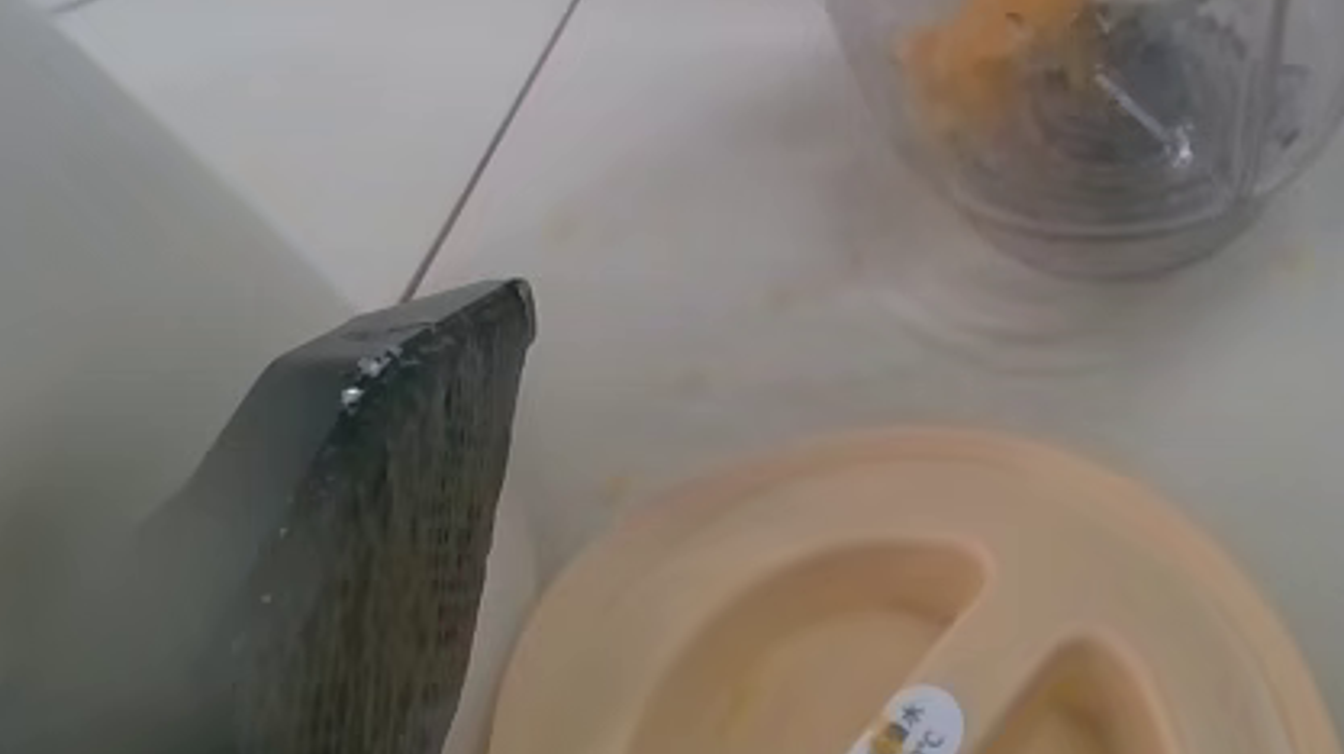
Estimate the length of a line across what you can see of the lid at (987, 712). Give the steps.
Physical size: about 12.2 cm
Endpoints: (501, 712), (1323, 712)
Size in pixels = 1323 - 501 = 822 px
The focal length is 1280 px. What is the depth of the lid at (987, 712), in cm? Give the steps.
Distance from the camera = focal length * physical size / size in pixels = 1280 * 12.2 / 822 = 19.0 cm
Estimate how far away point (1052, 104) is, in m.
0.216
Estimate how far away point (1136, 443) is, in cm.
23.2
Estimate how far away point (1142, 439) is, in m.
0.233
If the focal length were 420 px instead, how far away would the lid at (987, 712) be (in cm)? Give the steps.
Distance from the camera = focal length * physical size / size in pixels = 420 * 12.2 / 822 = 6.2 cm
